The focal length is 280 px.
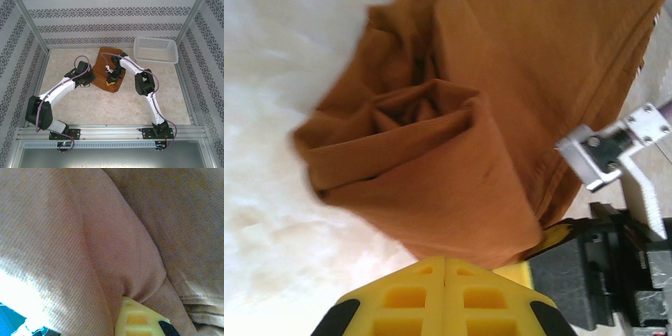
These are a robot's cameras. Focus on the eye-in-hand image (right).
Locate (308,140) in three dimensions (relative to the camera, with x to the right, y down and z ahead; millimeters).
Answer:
(-86, -19, 175)

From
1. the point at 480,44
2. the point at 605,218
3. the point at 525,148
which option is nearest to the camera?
the point at 605,218

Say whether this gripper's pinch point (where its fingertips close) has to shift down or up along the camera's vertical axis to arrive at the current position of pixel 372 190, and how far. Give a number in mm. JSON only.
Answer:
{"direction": "up", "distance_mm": 23}

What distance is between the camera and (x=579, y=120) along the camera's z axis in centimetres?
29.0

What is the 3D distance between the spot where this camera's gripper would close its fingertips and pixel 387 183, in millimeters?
66

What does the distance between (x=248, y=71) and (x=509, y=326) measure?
0.20 metres

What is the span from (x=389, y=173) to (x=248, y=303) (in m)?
0.13

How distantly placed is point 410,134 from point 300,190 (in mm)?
96

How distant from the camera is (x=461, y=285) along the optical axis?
0.07 meters

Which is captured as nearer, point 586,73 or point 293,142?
point 293,142

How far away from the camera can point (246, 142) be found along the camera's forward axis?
0.17 meters

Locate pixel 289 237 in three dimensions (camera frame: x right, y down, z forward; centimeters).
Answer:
(-10.4, 4.6, 18.5)

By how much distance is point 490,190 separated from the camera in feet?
0.48

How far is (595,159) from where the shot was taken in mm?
164

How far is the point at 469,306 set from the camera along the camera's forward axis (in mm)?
74

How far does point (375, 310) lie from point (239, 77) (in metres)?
0.18

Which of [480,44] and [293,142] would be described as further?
[480,44]

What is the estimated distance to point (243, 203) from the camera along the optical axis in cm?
17.1

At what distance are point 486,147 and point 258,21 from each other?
162mm

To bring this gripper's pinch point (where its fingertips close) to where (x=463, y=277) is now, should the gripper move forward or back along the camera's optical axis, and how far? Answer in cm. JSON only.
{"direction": "back", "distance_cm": 1.8}

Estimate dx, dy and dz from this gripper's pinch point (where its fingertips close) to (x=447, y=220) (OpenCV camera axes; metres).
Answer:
(0.001, -0.008, 0.052)

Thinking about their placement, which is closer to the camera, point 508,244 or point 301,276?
point 508,244

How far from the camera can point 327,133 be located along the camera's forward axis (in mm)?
179

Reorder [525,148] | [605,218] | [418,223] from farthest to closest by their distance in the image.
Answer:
[525,148], [605,218], [418,223]

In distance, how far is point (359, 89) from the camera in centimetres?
19.4

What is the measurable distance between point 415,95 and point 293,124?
84mm

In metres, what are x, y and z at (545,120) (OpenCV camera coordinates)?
(0.103, -0.051, 0.278)
